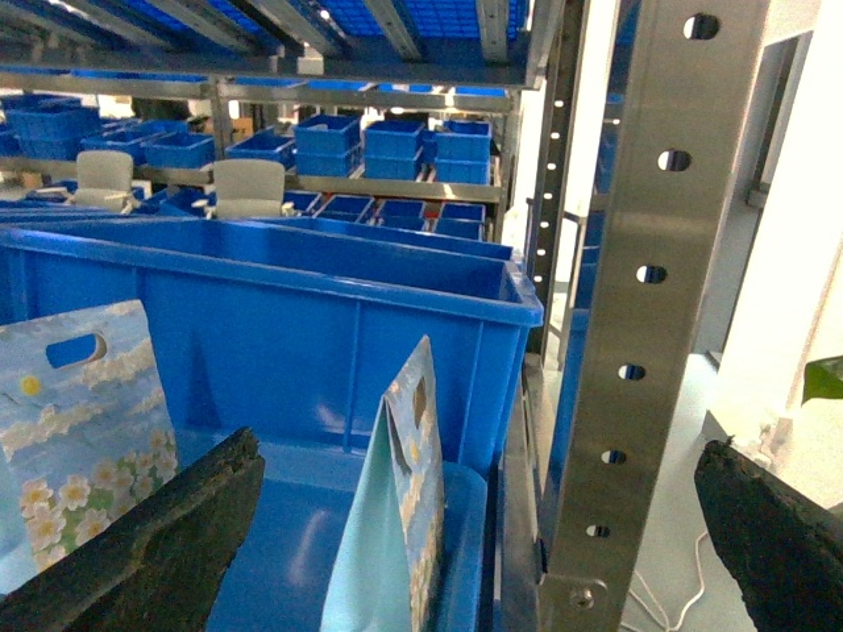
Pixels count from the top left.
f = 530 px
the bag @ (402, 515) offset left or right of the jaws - Left 2 cm
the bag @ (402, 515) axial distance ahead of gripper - 9 cm
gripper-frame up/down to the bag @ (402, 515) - Down 12 cm
